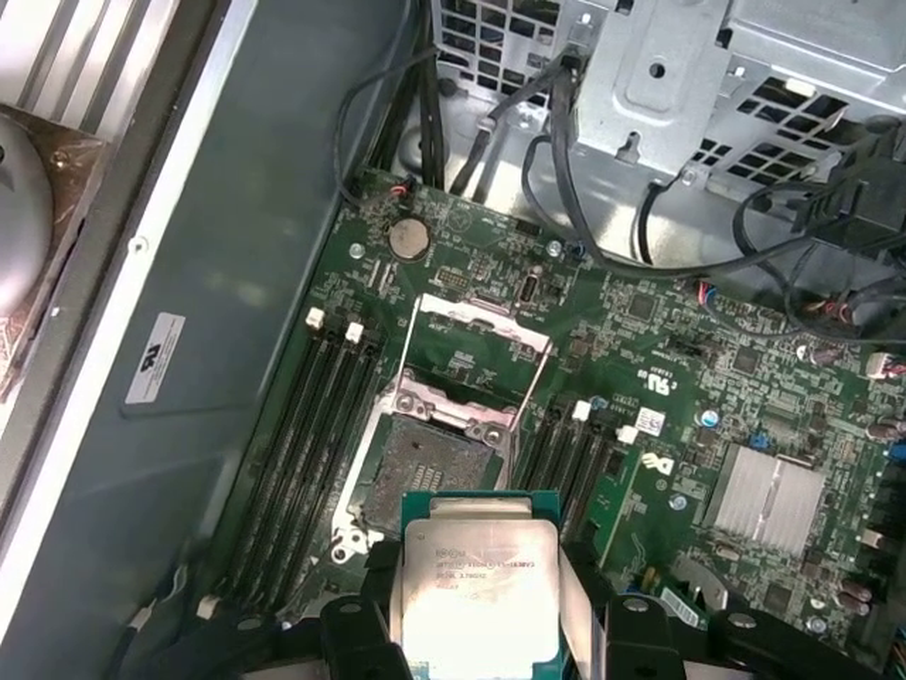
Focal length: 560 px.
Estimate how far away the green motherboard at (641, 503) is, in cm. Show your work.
Real size ≈ 30.8 cm
Endpoints: (277, 372), (862, 582)
Size in the image = √((862 − 277)² + (582 − 372)²) = 622 px
Distance from the camera = focal length × real size / size in the image = 560 × 30.8 / 622 = 27.7 cm
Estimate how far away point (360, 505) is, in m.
0.28
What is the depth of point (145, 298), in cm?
14.3
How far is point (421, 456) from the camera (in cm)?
27.9
